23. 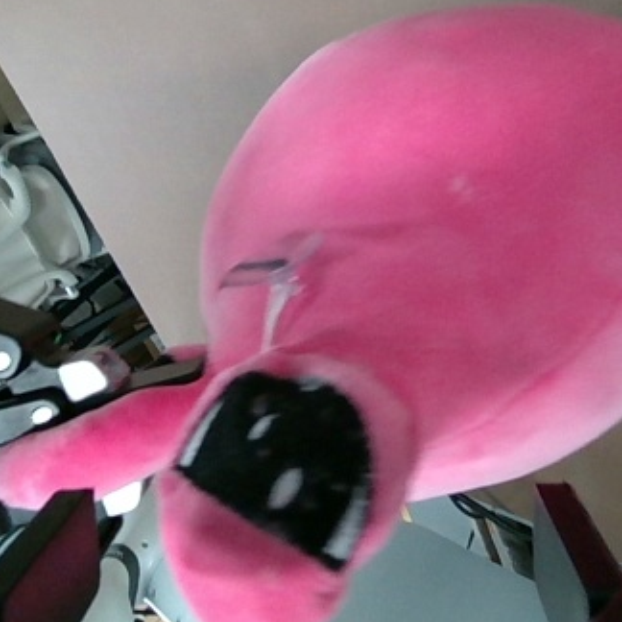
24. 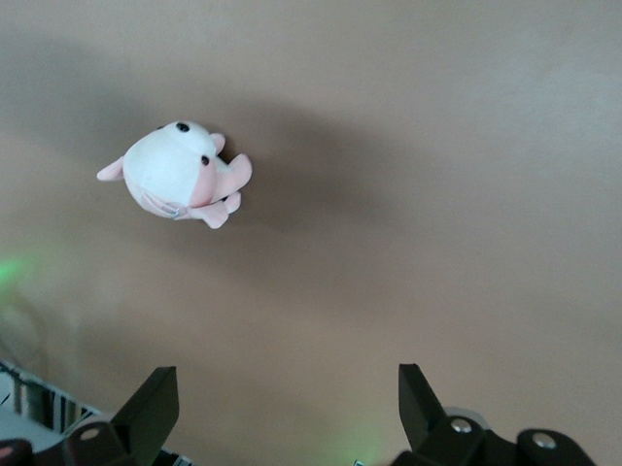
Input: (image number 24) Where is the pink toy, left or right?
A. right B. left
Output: B. left
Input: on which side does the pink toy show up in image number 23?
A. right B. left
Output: A. right
